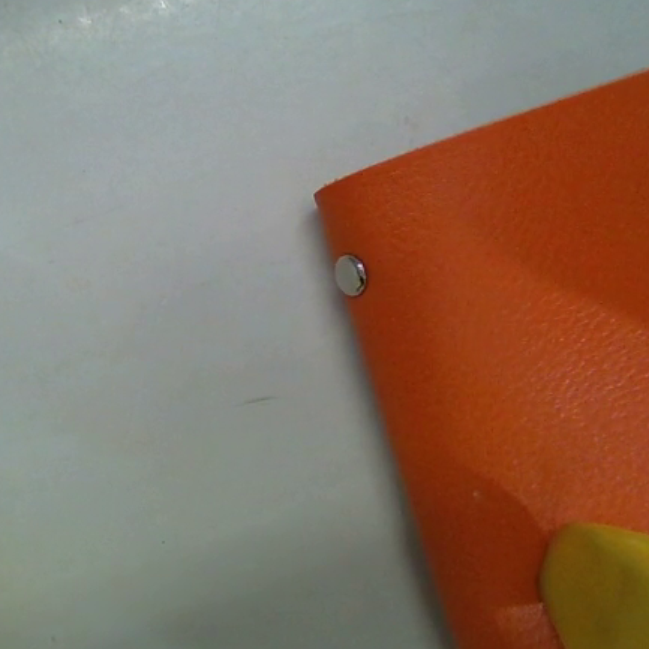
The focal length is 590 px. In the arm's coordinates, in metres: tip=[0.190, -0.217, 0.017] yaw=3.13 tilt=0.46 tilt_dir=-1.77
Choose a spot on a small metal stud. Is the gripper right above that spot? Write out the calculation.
Small metal stud: at (351, 270)
Where the gripper would land: (250, 544)
Error right in the picture ≈ 0.014 m
Error up in the picture ≈ 0.045 m
Picture right, in the arm's axes = (cos(yaw), sin(yaw)) = (cos(3.13), sin(3.13)) = (-1.000, 0.012)
Picture up, in the arm's axes = (-sin(yaw), cos(yaw)) = (-0.012, -1.000)
Move = error right × picture right + error up × picture up = 0.014 × (-1.000, 0.012) + 0.045 × (-0.012, -1.000) = (-0.015, -0.045) m
New position = tip + move = (0.190, -0.217) + (-0.015, -0.045) = (0.175, -0.262) m
Distance to move = √((-0.015)² + (-0.045)²) = 0.047 m
Lined up (within 0.02 m)? 0.047 ≥ 0.02, so no
